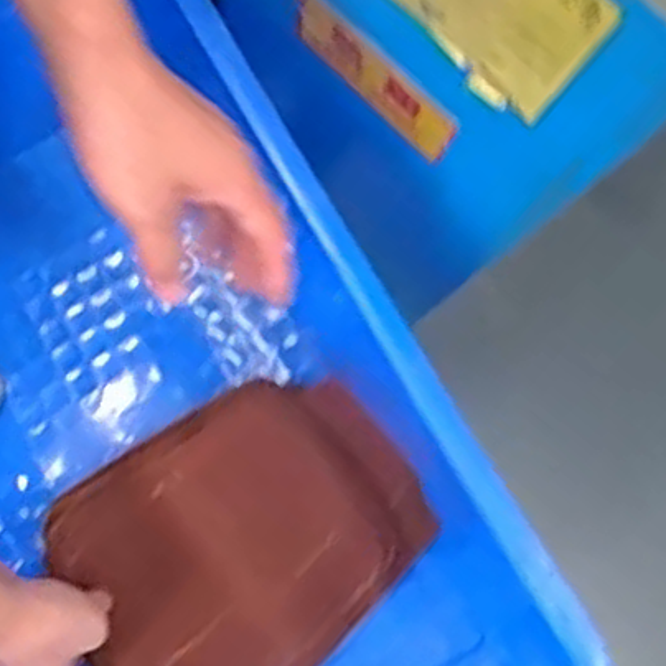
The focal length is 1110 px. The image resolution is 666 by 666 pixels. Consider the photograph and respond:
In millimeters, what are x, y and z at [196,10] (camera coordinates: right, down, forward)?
(-79, -187, 633)

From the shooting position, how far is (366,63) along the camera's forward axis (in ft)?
1.96

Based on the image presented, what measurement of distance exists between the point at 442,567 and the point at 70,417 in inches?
10.94

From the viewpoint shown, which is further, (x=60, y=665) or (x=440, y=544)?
(x=440, y=544)

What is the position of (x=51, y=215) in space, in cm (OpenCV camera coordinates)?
(-20.2, -8.5, 78.1)

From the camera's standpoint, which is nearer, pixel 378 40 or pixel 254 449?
pixel 378 40

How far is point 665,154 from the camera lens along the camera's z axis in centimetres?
167.4

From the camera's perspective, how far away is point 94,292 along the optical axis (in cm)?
78.1

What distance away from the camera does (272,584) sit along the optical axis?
0.70m

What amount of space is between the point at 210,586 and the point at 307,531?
0.261 ft

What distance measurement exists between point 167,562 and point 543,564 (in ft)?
0.75

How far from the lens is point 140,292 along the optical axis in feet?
2.57

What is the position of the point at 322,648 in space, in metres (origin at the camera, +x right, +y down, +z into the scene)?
(-0.007, 0.202, 0.715)

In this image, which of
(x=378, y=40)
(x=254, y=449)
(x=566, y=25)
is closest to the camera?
(x=566, y=25)

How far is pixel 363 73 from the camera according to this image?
23.84 inches

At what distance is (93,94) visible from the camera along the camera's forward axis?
1.523 ft

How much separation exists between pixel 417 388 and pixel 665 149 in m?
1.19

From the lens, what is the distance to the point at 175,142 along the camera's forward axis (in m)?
0.48

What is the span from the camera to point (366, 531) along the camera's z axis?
2.427 feet

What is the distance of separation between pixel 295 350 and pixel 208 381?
67 millimetres

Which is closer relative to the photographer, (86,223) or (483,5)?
(483,5)

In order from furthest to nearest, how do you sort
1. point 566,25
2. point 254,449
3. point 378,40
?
1. point 254,449
2. point 378,40
3. point 566,25

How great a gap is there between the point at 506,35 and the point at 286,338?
0.32 m
